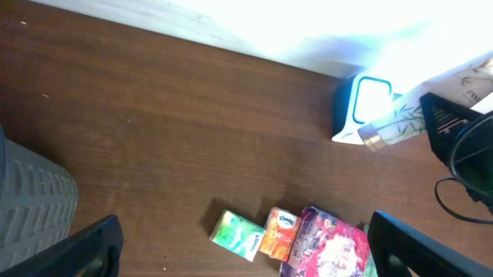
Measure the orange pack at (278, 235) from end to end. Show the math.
True span ≈ 7.8 cm
Endpoints: (271, 257), (287, 211)
Span in the image = √((287 - 271)² + (257 - 211)²) = 49 px
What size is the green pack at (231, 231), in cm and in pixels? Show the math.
True span ≈ 7.7 cm
Endpoints: (216, 224), (259, 245)
Span in the image = √((259 - 216)² + (245 - 224)²) = 48 px
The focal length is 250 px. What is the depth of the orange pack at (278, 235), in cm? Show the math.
Depth = focal length · true span / span in the image = 250 · 7.8 / 49 = 39.8 cm
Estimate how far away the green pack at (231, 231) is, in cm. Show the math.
Depth = focal length · true span / span in the image = 250 · 7.7 / 48 = 40.1 cm
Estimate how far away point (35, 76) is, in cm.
38.7
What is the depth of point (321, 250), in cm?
39.8
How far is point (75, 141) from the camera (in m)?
0.38
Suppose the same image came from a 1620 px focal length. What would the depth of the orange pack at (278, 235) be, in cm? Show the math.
Depth = focal length · true span / span in the image = 1620 · 7.8 / 49 = 257.9 cm
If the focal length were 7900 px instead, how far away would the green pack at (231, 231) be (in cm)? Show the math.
Depth = focal length · true span / span in the image = 7900 · 7.7 / 48 = 1267.3 cm
